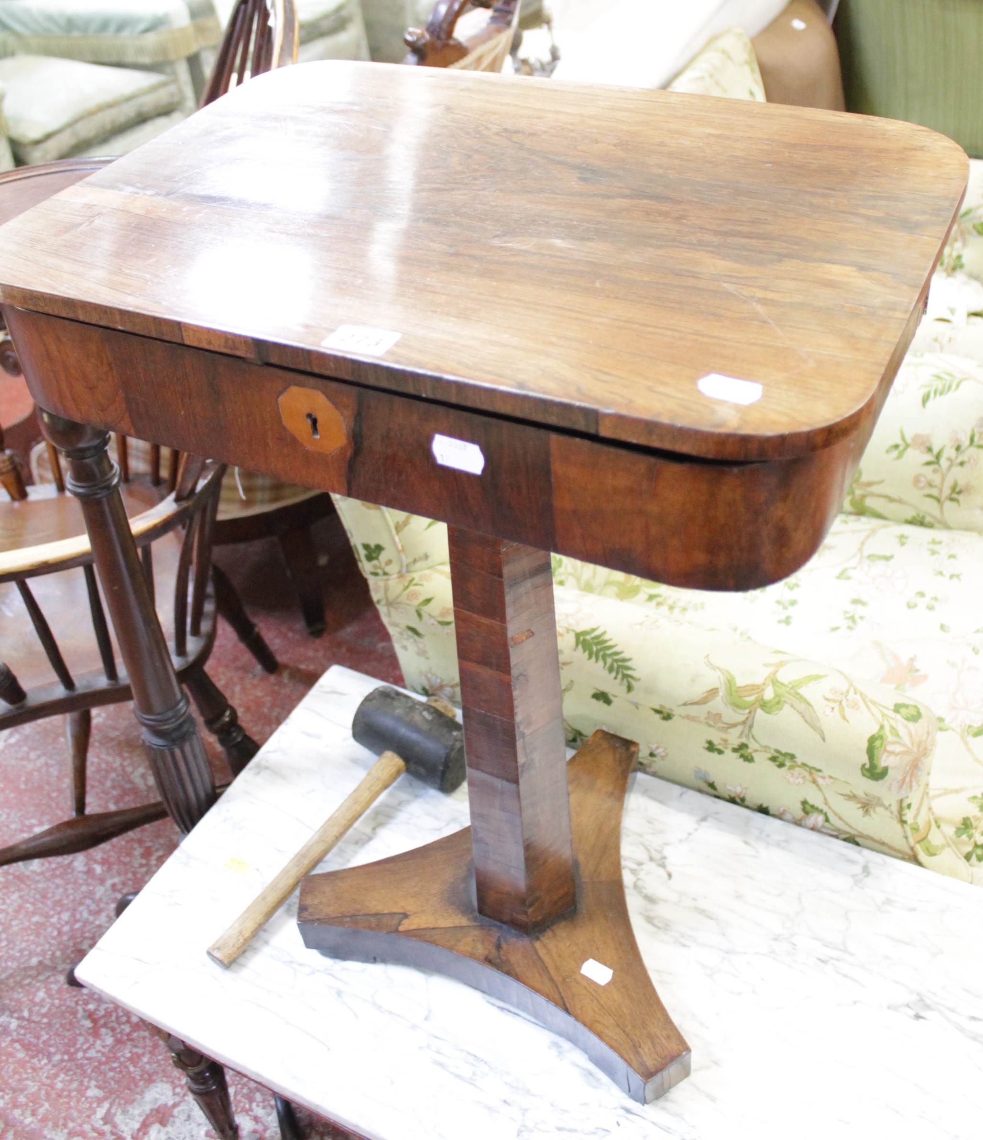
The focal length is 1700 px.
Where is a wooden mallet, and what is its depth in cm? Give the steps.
Position in the image: (397, 754)
Endpoints: (214, 961), (445, 701)
Apparent span = sqrt((445 - 214)^2 + (961 - 701)^2) = 348 px
True span ≈ 29.6 cm
Depth = focal length * true span / apparent span = 1700 * 29.6 / 348 = 144.6 cm
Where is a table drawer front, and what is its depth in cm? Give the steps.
Position in the image: (444, 457)
Endpoints: (19, 354), (820, 539)
Apparent span = sqrt((820 - 19)^2 + (539 - 354)^2) = 822 px
True span ≈ 46.6 cm
Depth = focal length * true span / apparent span = 1700 * 46.6 / 822 = 96.4 cm
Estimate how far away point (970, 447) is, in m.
1.600
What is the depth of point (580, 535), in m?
0.950
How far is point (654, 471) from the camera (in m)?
0.908
